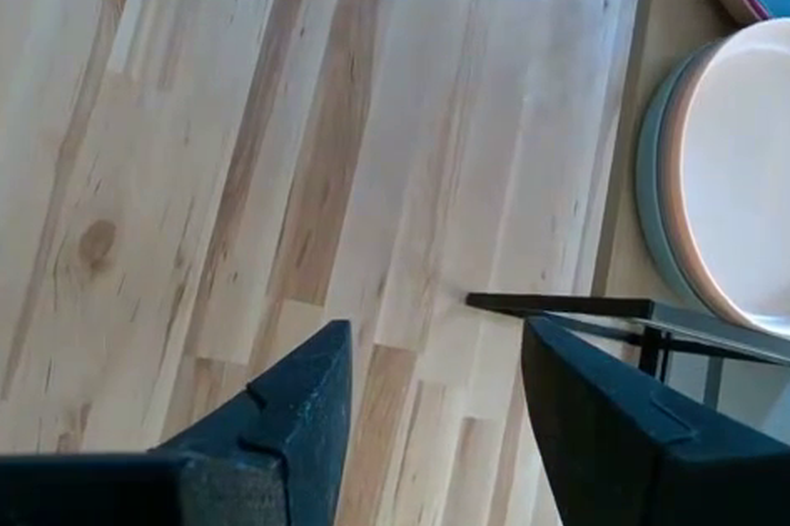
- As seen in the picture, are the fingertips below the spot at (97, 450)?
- No
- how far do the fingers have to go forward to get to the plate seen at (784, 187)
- 0.238 meters
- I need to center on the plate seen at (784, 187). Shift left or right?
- Right
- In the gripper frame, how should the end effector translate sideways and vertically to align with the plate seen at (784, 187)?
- 0.238 meters to the right and 0.028 meters down
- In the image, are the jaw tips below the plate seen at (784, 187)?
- Yes
